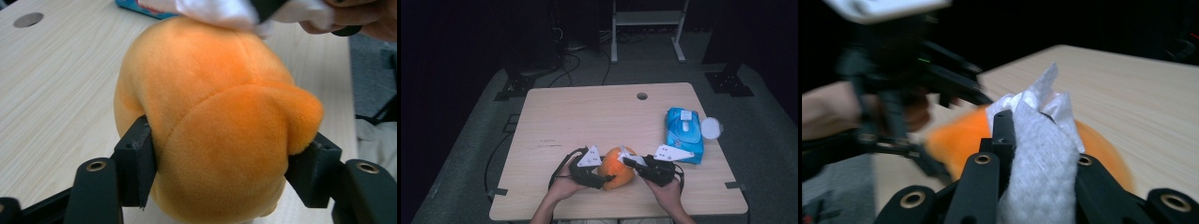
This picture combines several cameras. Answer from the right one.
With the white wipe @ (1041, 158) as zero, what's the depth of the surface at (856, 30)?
6.5 centimeters
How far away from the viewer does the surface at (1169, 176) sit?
21.8 centimeters
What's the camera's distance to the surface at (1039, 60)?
58.9 centimeters
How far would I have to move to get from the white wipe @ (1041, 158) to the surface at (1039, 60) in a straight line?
55.6 centimeters
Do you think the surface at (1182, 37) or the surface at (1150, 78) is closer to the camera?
the surface at (1150, 78)
